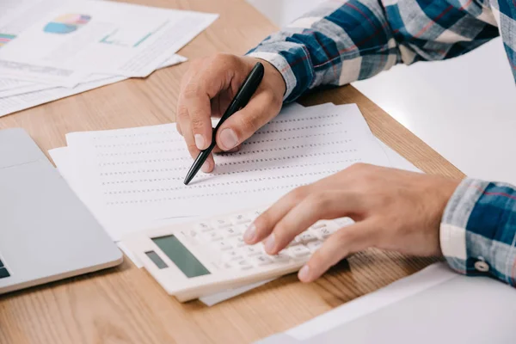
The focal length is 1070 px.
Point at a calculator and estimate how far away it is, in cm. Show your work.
Position in the image: (220, 253)
Edges: (132, 253), (351, 222)
Span in pixels = √((351 - 132)² + (253 - 222)²) = 221 px
True span ≈ 17.2 cm
Depth = focal length × true span / span in pixels = 1070 × 17.2 / 221 = 83.3 cm
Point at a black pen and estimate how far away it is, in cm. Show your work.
Position in the image: (230, 111)
Edges: (185, 184), (262, 64)
Span in pixels = √((262 - 185)² + (184 - 64)²) = 143 px
True span ≈ 13.4 cm
Depth = focal length × true span / span in pixels = 1070 × 13.4 / 143 = 100.3 cm
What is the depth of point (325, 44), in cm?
111.0
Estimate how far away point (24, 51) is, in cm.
116.4
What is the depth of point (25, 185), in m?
0.907
